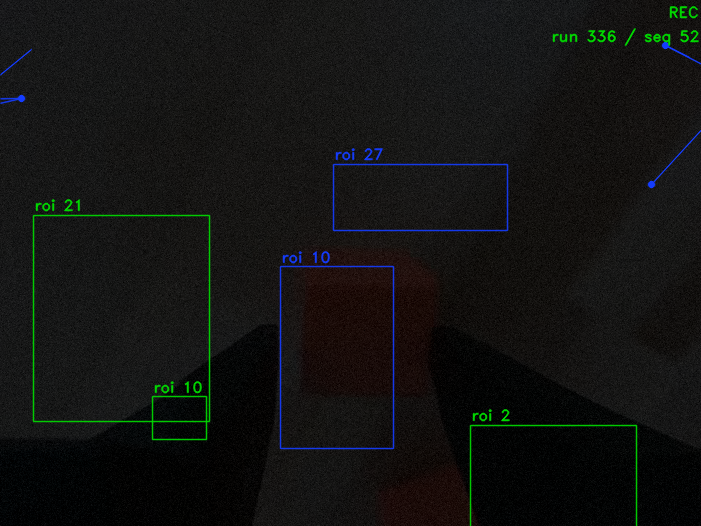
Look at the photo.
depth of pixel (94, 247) About 125 millimeters
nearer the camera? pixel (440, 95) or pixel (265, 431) Pixel (265, 431)
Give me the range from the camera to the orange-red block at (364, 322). About 104 millimeters
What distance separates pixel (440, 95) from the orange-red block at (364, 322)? About 62 millimeters
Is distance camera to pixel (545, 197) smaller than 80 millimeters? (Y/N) N
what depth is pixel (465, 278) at About 137 millimeters
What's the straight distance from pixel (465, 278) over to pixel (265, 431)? About 74 millimeters
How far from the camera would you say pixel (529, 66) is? About 123 millimeters
